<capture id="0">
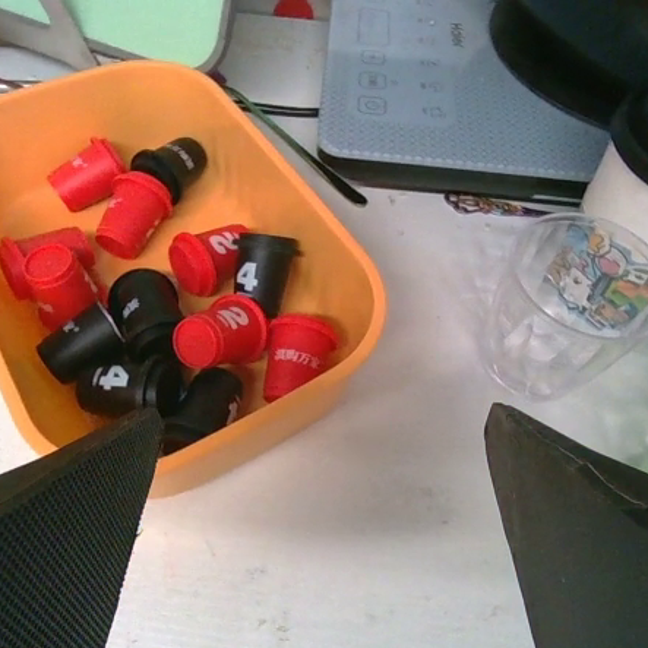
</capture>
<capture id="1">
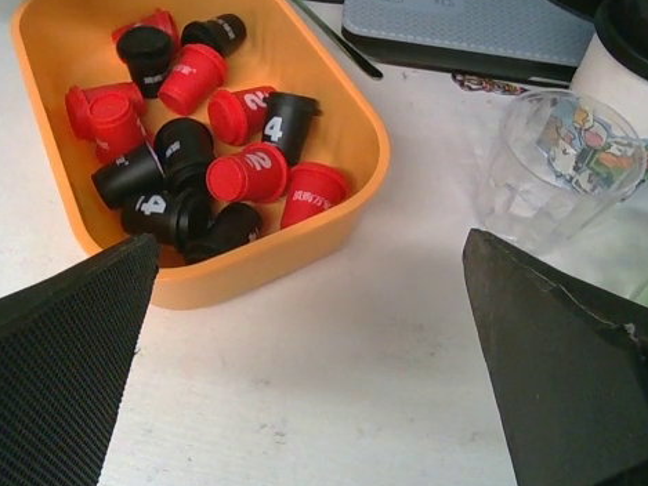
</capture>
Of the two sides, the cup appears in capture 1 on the right.
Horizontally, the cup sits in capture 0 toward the right.
